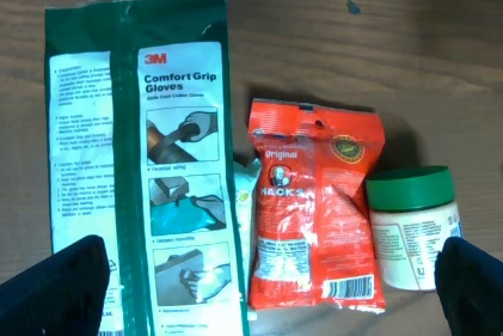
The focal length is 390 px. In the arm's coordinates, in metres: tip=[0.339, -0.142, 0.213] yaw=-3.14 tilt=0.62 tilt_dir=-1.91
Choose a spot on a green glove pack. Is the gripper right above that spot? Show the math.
Green glove pack: pixel (137, 55)
Where the gripper would land: (207, 200)
Gap right in the image ≈ -0.052 m
Gap up in the image ≈ 0.103 m
Image right, in the arm's axes = (cos(yaw), sin(yaw)) = (cos(-3.14), sin(-3.14)) = (-1.000, -0.002)
Image up, in the arm's axes = (-sin(yaw), cos(yaw)) = (0.002, -1.000)
Move = gap right × image right + gap up × image up = -0.052 × (-1.000, -0.002) + 0.103 × (0.002, -1.000) = (0.052, -0.103) m
Goal = tip + move = (0.339, -0.142) + (0.052, -0.103) = (0.391, -0.245) m
Distance to move = √(0.052² + (-0.103)²) = 0.115 m
Lined up (within 0.02 m)? 0.115 ≥ 0.02, so no
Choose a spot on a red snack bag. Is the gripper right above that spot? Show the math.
Red snack bag: pixel (318, 144)
Where the gripper would land: (207, 200)
Gap right in the image ≈ 0.084 m
Gap up in the image ≈ 0.042 m
Image right, in the arm's axes = (cos(yaw), sin(yaw)) = (cos(-3.14), sin(-3.14)) = (-1.000, -0.002)
Image up, in the arm's axes = (-sin(yaw), cos(yaw)) = (0.002, -1.000)
Move = gap right × image right + gap up × image up = 0.084 × (-1.000, -0.002) + 0.042 × (0.002, -1.000) = (-0.084, -0.042) m
Goal = tip + move = (0.339, -0.142) + (-0.084, -0.042) = (0.255, -0.184) m
Distance to move = √((-0.084)² + (-0.042)²) = 0.094 m
Lined up (within 0.02 m)? 0.094 ≥ 0.02, so no
